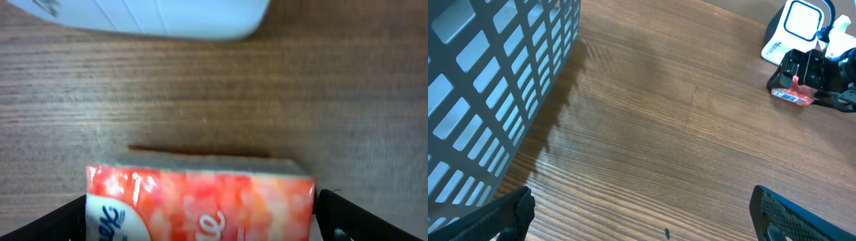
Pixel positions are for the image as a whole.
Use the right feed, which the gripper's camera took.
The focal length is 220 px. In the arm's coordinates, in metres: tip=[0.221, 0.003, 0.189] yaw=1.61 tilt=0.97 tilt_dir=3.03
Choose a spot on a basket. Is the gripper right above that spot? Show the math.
Basket: pixel (488, 87)
Where the gripper would land: (607, 223)
Offset right in the picture ≈ -0.102 m
Offset up in the picture ≈ 0.078 m
Picture right, in the arm's axes = (cos(yaw), sin(yaw)) = (cos(1.61), sin(1.61)) = (-0.039, 0.999)
Picture up, in the arm's axes = (-sin(yaw), cos(yaw)) = (-0.999, -0.039)
Move = offset right · picture right + offset up · picture up = -0.102 · (-0.039, 0.999) + 0.078 · (-0.999, -0.039) = (-0.074, -0.105) m
Target = tip + move = (0.221, 0.003) + (-0.074, -0.105) = (0.147, -0.102) m
Length of the move = √((-0.074)² + (-0.105)²) = 0.128 m
Lined up (within 0.02 m)? 0.128 ≥ 0.02, so no
